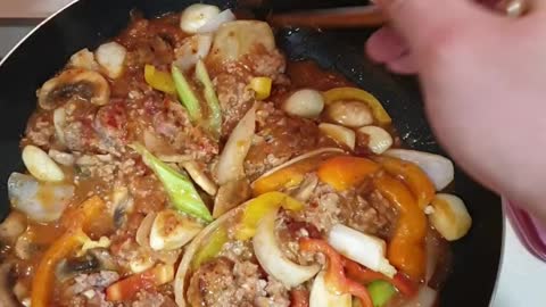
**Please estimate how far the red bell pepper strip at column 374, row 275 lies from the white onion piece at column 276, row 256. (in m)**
0.058 m.

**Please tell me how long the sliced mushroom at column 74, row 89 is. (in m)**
0.044 m.

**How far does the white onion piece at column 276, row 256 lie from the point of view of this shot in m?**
0.698 m.

